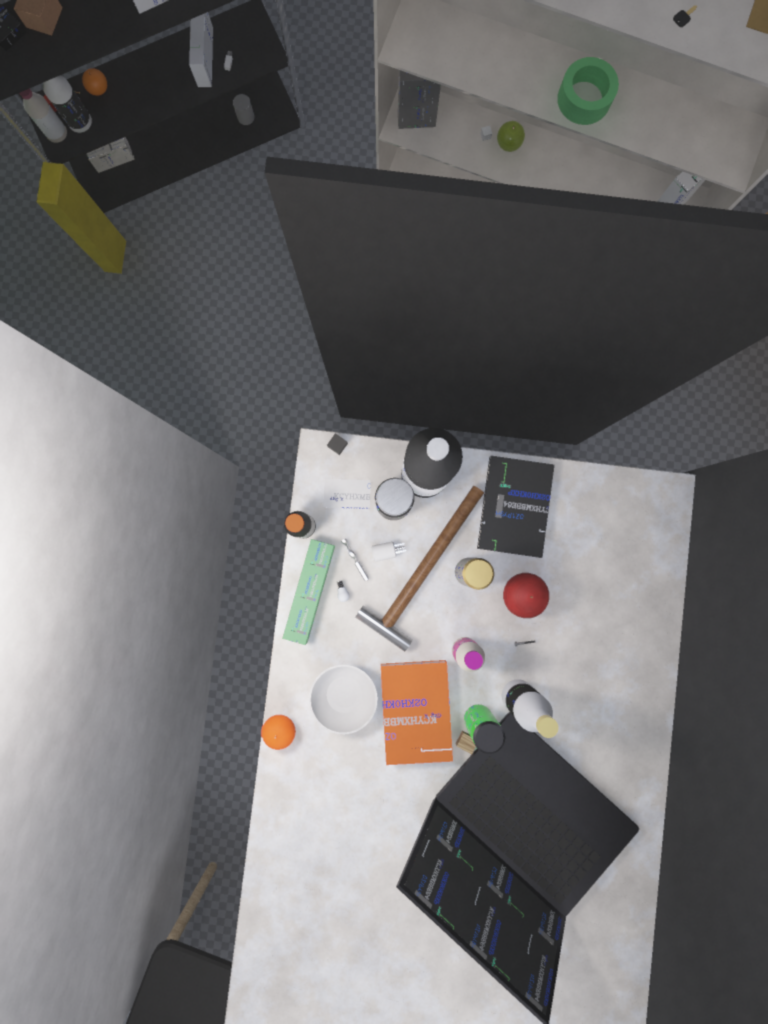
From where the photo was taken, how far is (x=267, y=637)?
217.6cm

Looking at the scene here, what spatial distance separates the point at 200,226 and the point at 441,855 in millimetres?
2014

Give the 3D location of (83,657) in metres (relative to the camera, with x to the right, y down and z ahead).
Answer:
(-0.523, 0.253, 1.189)

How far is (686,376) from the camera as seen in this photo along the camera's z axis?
1374 millimetres

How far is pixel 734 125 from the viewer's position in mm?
1431

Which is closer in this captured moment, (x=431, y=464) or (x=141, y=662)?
(x=431, y=464)

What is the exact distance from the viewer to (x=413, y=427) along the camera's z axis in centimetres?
221.9

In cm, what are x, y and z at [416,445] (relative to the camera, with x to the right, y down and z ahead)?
(4.8, -9.9, 101.7)

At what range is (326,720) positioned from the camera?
1219mm

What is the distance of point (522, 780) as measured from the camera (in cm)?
122.6

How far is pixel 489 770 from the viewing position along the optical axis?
48.31 inches

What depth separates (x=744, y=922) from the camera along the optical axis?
952 millimetres

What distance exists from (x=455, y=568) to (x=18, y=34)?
1.700 m

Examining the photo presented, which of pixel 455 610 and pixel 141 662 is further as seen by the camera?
pixel 141 662

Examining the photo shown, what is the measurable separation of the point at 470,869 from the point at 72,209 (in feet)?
6.244

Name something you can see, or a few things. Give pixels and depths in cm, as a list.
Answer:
- block (465, 742): 122.2 cm
- bottle (529, 708): 108.2 cm

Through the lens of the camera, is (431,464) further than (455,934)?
No

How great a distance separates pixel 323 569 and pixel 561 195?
0.710 metres
